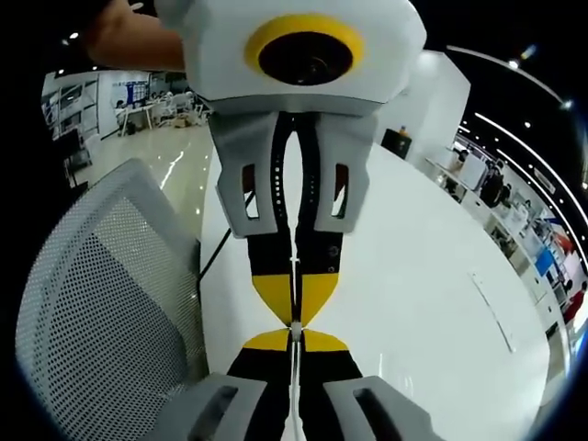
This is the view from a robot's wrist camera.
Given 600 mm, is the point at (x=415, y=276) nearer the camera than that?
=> Yes
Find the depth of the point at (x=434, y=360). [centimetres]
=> 18.1
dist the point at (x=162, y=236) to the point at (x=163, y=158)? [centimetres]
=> 290.3
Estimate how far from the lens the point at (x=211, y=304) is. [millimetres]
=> 204
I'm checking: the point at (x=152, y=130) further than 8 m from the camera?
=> No
